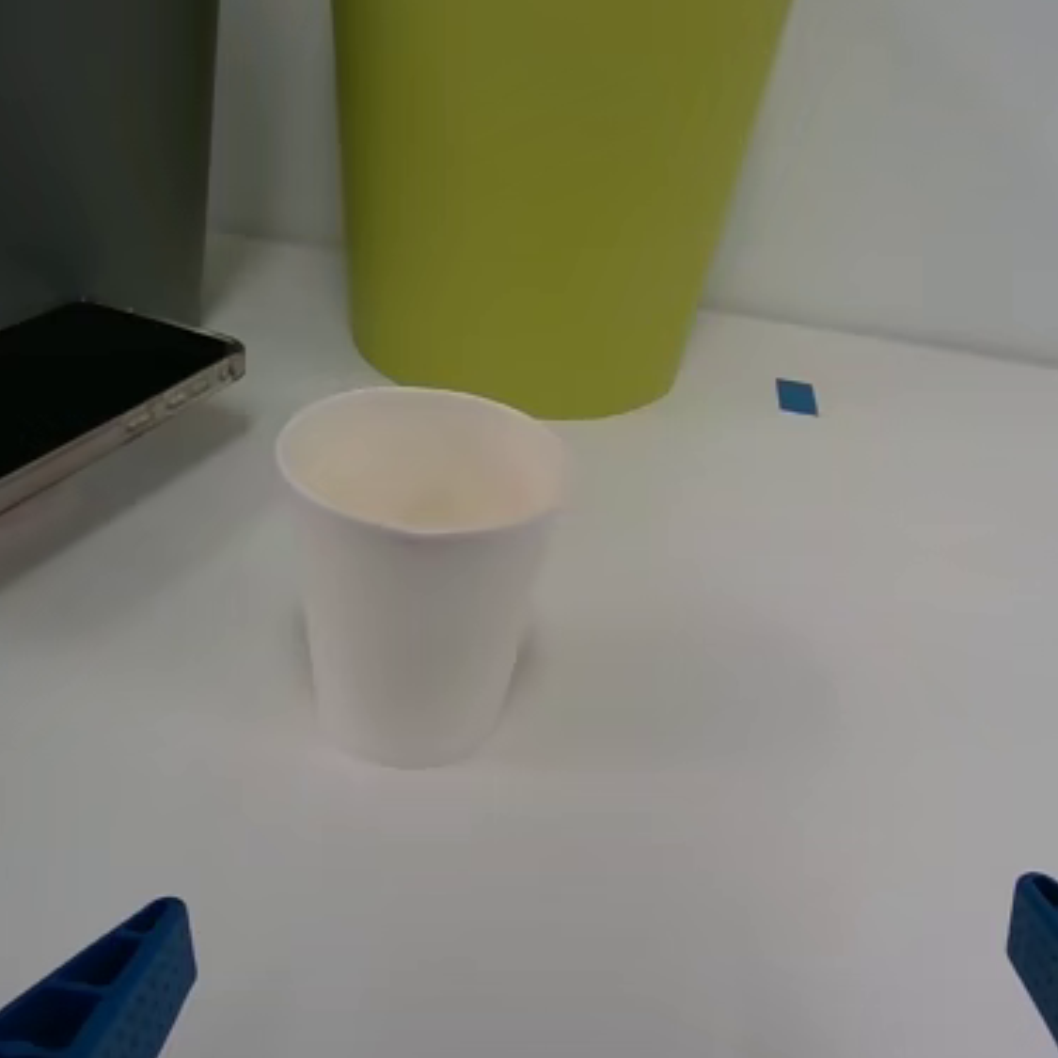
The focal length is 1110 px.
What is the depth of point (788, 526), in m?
0.438
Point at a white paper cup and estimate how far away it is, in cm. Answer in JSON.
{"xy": [421, 548], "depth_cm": 24.7}
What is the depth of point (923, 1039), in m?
0.254
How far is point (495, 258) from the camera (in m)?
0.435
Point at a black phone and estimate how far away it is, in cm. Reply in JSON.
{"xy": [7, 416], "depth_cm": 34.1}
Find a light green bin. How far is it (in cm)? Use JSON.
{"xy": [551, 52], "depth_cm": 38.4}
